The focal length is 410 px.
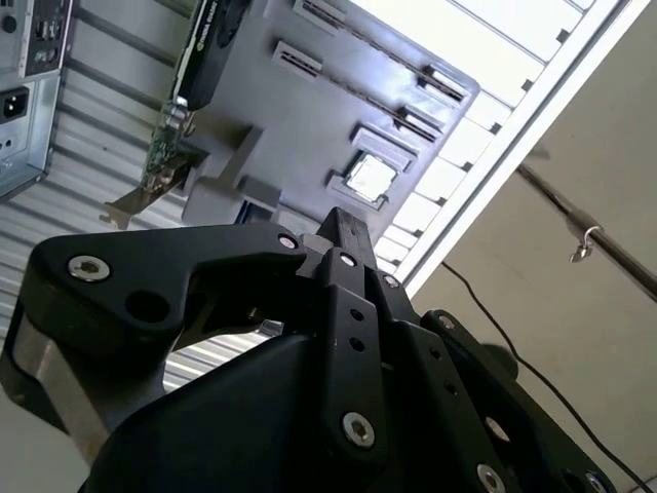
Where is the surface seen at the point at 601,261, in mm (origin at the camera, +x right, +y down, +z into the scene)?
(938, 54, 1378)

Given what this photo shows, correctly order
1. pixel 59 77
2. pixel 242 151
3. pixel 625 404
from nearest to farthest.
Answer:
pixel 242 151 → pixel 59 77 → pixel 625 404

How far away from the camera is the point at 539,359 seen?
1625mm

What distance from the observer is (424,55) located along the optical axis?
313 mm

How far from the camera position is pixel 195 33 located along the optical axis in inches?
9.48

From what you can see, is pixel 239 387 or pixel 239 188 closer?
pixel 239 387

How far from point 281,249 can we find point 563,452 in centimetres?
7.7

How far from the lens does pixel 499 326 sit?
1524 millimetres

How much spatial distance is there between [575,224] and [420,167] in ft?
0.933

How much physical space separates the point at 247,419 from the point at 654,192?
5.209 feet

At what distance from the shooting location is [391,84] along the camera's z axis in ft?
1.059

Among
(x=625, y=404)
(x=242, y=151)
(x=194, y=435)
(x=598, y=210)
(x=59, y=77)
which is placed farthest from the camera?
(x=625, y=404)

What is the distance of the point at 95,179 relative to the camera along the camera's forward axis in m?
0.376

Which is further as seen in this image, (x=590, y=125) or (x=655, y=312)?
(x=655, y=312)

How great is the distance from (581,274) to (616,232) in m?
0.178

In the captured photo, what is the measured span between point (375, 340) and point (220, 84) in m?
0.296

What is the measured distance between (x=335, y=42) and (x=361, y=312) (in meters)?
0.273

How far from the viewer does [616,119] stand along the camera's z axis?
3.728ft

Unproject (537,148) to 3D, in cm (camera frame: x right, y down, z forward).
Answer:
(61.5, -28.5, 118.0)

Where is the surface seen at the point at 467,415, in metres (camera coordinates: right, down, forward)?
(0.027, 0.032, 0.077)

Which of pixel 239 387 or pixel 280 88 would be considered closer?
pixel 239 387

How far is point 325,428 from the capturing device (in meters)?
0.060

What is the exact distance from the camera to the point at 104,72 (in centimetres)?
32.7
